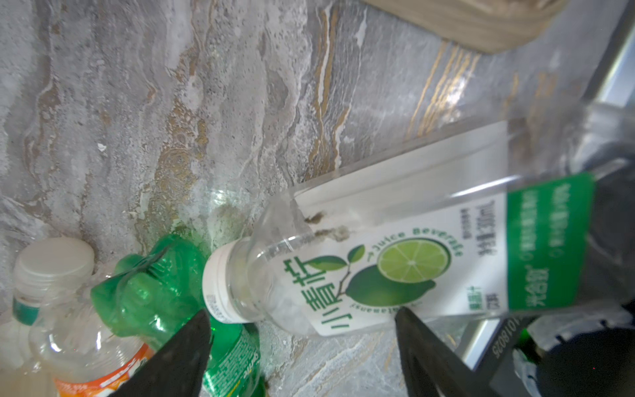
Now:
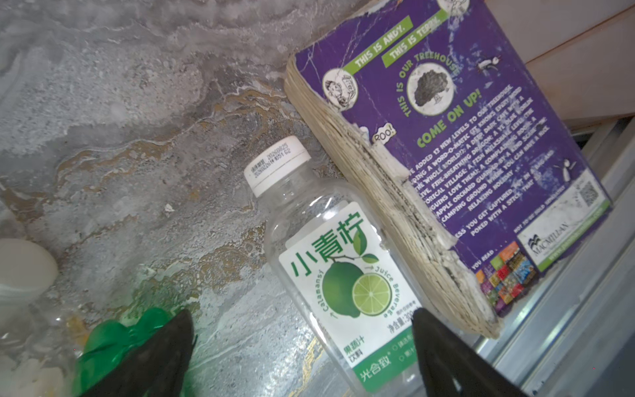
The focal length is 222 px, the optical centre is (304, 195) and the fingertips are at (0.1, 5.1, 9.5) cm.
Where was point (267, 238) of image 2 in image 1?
[189, 115]
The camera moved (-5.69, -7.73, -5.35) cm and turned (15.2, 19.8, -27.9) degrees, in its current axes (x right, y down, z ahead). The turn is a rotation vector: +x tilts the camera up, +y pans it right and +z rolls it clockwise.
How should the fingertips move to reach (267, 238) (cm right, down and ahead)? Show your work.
Match in image 1: (189, 115)
Lens distortion: small
Corrected for the turn = (189, 115) rotated by (-15.2, -19.8, 27.9) degrees = (138, 96)
Disparity in y = 96 - 238 = -142 px
Pixels from centre = 96 - 195 = -99 px
Depth = (focal length * move down - pixels from centre * move ahead) / disparity = (222 * (-7.73) - (-99) * (-5.35)) / (-142) = (-1716.06 - 529.65) / (-142) = -2245.71 / (-142) = 15.8 cm
Right of the camera ≈ -2.7 cm
Down from the camera ≈ 2.8 cm
Offset = (right, down, depth) - fingertips = (-2.7, 2.8, 15.8) - (0.1, 5.1, 9.5) = (-2.8, -2.3, 6.3) cm
Between the fingers? no
